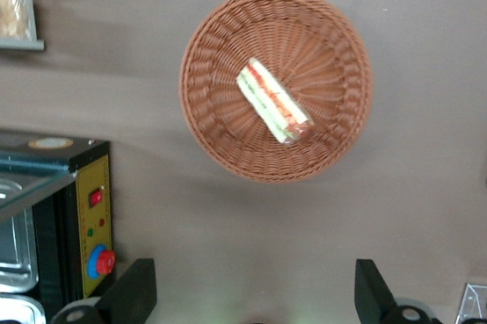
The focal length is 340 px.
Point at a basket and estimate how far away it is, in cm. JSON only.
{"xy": [284, 27], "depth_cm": 53.0}
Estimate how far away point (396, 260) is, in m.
0.656
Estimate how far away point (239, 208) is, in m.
0.633
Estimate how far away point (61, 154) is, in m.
0.496
